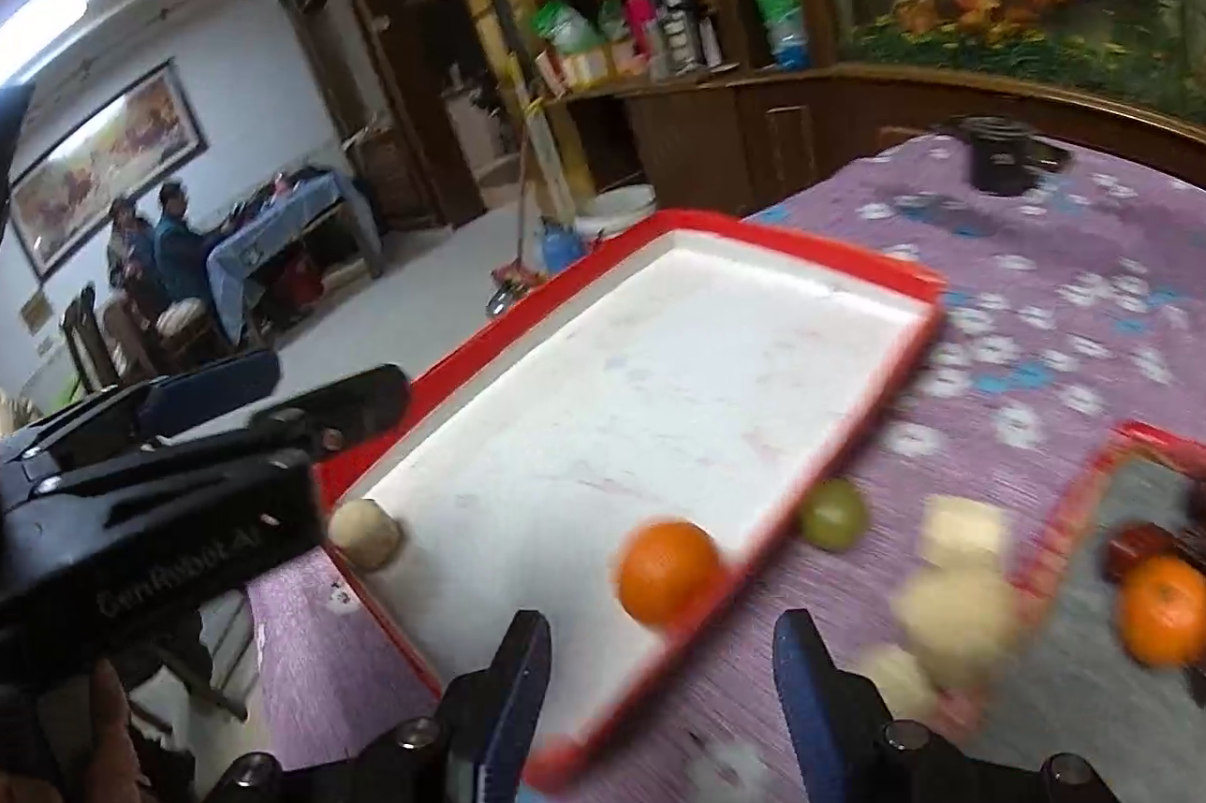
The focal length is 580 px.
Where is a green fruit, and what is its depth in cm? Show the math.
Location: (834, 513)
Edge pixels: (809, 543), (860, 491)
Span in pixels = √((860 − 809)² + (543 − 491)²) = 73 px
Real span ≈ 2.6 cm
Depth = focal length × real span ÷ span in pixels = 580 × 2.6 ÷ 73 = 20.7 cm
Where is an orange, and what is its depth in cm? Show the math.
Location: (670, 572)
Edge pixels: (625, 610), (704, 532)
Span in pixels = √((704 − 625)² + (610 − 532)²) = 111 px
Real span ≈ 3.5 cm
Depth = focal length × real span ÷ span in pixels = 580 × 3.5 ÷ 111 = 18.3 cm
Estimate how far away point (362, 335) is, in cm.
248.3
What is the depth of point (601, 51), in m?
1.501
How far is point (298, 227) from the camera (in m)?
2.664
